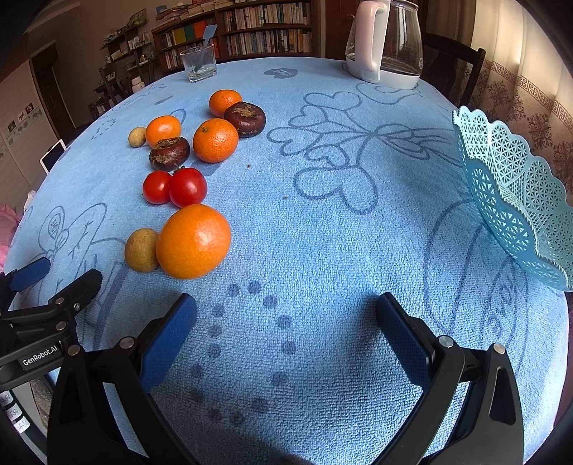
- Can you estimate how far the surface at (343, 163) is from the surface at (212, 349)?
- About 158 mm.
- The big orange located at (193, 240) and the table located at (322, 250): distance?
- Close to 71 mm.
- If you measured straight from the surface at (226, 153) to the surface at (371, 60) with a ruler, what would you get?
- It comes to 285 mm.
- How far away from the viewer does the surface at (212, 349) sit?
- It's about 94 mm away.
